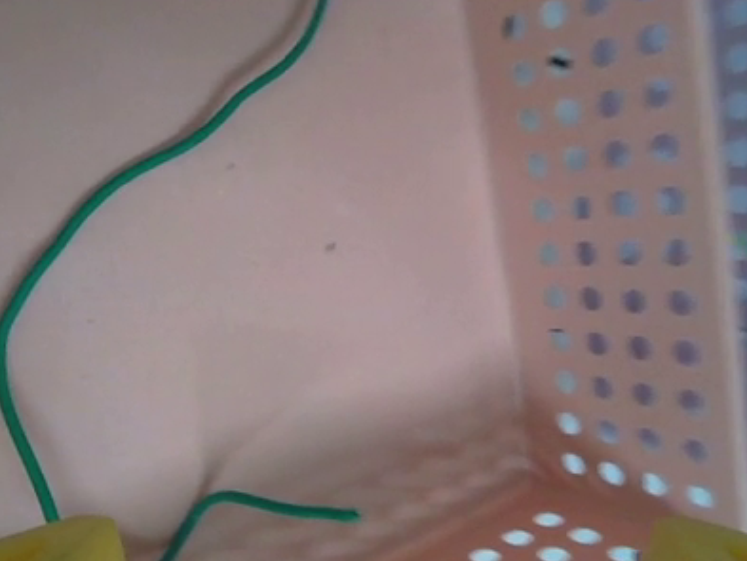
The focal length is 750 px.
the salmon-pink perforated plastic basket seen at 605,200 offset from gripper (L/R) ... 6.8cm to the right
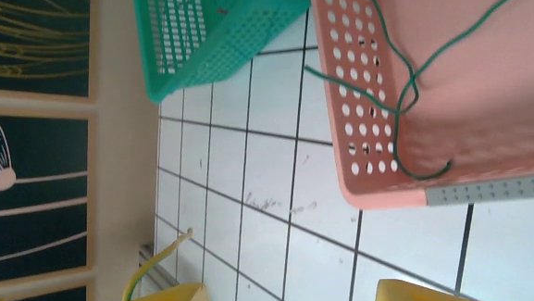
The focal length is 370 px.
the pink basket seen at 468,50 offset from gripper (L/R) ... 13.5cm to the right
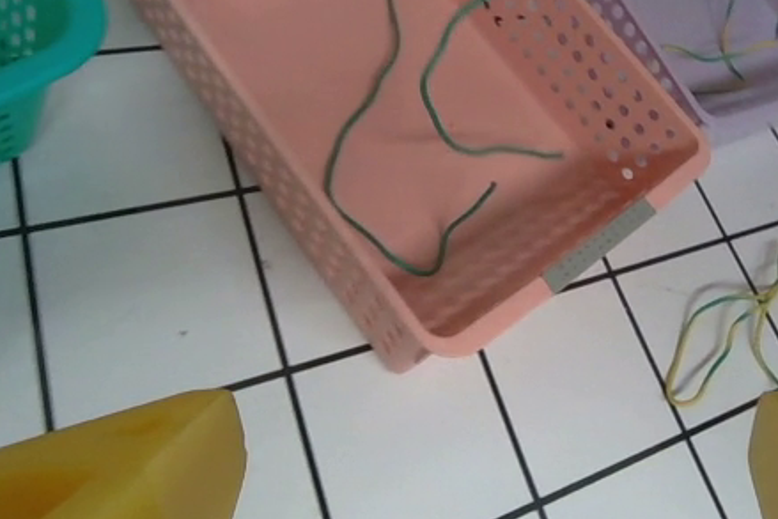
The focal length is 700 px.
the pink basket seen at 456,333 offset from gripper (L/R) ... 1.5cm to the left
